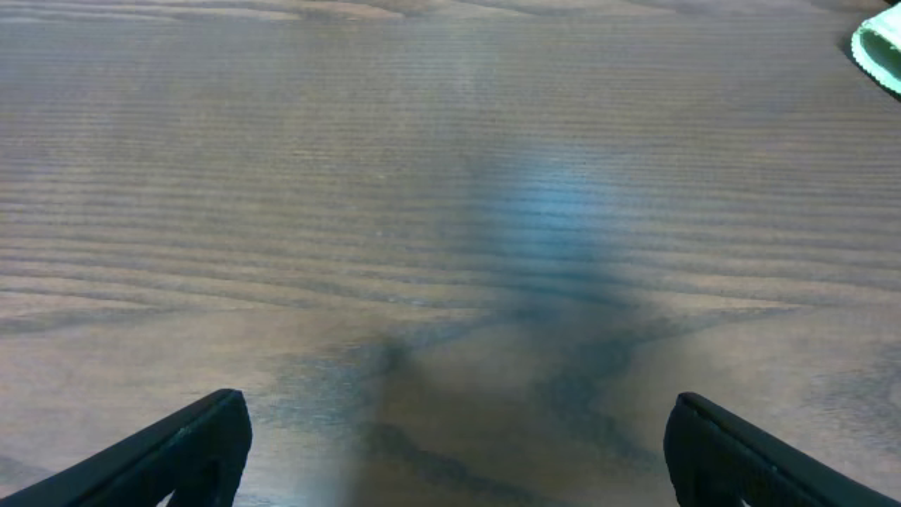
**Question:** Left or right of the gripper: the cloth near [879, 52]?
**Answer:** right

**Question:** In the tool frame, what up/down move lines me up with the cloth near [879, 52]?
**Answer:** The gripper should go 2.5in up.

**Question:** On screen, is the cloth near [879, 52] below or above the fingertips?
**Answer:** The cloth near [879, 52] appears above the fingertips in the image.

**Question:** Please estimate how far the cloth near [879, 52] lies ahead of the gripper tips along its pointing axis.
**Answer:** Estimated 7.6in.

